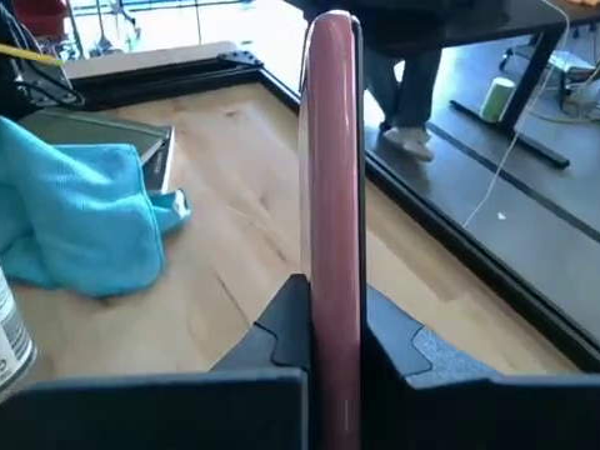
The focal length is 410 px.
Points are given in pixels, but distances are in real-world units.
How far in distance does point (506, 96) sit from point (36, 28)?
8.057ft

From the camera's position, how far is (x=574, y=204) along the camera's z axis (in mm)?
1875

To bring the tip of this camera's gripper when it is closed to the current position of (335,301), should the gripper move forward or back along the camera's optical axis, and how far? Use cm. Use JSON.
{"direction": "back", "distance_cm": 3.3}

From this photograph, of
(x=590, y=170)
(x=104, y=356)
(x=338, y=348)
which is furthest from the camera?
(x=590, y=170)

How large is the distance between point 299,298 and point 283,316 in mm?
11

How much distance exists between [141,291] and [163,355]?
6.8cm

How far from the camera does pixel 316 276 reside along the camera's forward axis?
0.078 meters

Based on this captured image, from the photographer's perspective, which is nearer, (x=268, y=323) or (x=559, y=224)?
(x=268, y=323)

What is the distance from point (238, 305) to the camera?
35.9 centimetres

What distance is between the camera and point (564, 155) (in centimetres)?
218.5

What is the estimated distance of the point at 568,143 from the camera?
90.35 inches

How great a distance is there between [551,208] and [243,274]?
189.3cm

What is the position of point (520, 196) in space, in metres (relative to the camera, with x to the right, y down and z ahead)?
(1.021, -0.130, 1.874)

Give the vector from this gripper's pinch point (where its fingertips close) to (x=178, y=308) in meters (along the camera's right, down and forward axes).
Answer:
(-0.116, 0.054, 0.242)

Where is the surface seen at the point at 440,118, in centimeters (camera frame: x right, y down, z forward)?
(81.3, -61.8, 234.3)

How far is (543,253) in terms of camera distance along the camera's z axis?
1617 mm

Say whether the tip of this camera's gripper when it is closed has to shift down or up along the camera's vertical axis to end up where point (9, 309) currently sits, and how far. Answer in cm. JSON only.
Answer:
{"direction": "down", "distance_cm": 3.1}

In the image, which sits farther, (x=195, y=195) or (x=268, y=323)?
(x=195, y=195)

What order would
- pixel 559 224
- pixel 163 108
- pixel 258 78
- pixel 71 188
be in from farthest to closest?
pixel 559 224 → pixel 258 78 → pixel 163 108 → pixel 71 188

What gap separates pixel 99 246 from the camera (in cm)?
35.9

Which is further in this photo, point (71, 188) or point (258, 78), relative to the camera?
point (258, 78)

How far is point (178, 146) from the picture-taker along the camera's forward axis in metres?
0.525

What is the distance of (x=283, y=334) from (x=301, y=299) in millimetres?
17

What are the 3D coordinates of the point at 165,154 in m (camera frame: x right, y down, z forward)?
(-0.161, -0.084, 0.483)

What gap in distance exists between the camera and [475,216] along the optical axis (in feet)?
5.702

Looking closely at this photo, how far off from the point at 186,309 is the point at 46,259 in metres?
0.133

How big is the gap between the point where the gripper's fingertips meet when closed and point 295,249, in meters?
0.306
